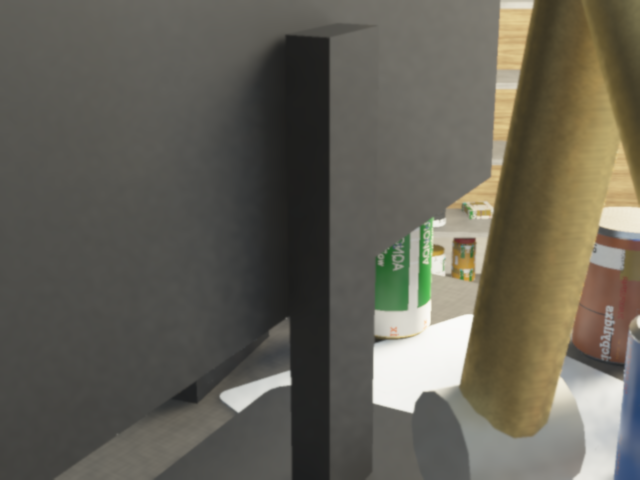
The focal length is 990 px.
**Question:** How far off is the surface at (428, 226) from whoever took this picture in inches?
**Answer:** 31.3 in

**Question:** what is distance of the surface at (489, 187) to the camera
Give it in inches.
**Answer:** 156.0 in

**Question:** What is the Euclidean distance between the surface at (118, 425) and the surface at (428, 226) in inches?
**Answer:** 16.7 in

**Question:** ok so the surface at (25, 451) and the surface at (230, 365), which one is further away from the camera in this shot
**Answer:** the surface at (230, 365)

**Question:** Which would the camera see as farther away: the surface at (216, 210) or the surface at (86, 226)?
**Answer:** the surface at (216, 210)

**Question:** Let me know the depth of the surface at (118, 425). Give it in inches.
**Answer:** 16.5 in

